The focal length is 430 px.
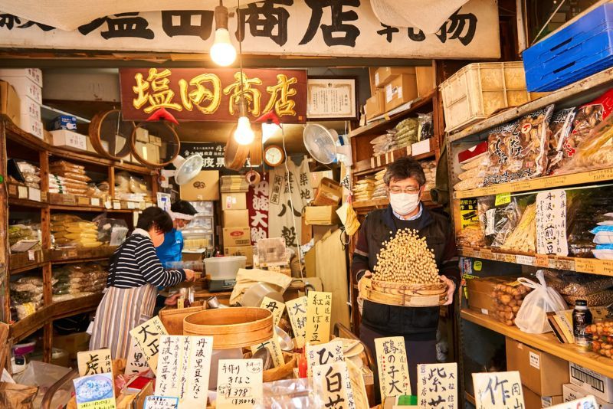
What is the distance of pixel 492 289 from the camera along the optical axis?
8.84ft

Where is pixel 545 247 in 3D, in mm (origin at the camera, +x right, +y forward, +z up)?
(1218, 2180, -217)

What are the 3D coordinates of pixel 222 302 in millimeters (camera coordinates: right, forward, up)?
(-786, 4004, -923)

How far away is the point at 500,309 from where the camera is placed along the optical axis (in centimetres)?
259

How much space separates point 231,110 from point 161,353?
8.98 feet

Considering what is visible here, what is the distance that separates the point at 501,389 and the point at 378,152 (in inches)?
129

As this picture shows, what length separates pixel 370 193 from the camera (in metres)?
4.41

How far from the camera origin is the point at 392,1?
2.87m

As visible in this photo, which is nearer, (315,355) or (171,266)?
(315,355)

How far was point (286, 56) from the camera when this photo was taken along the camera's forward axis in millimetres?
3439

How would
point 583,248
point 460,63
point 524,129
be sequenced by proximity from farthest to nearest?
point 460,63, point 524,129, point 583,248

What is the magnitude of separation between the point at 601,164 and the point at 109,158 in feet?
15.3

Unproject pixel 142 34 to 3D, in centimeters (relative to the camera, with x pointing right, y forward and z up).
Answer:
(-118, 308, 122)

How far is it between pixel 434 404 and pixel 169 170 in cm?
627

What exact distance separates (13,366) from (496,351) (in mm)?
3542

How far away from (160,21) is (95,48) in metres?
0.50

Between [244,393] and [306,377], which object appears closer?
[244,393]

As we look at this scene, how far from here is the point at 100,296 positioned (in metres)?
4.74

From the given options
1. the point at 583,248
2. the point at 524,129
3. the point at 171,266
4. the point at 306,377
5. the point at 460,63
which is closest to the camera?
the point at 306,377

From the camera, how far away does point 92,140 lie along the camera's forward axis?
445 cm

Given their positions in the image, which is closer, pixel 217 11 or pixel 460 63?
pixel 217 11

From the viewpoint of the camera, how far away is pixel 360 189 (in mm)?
4562

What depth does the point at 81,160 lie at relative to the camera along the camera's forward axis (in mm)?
4691
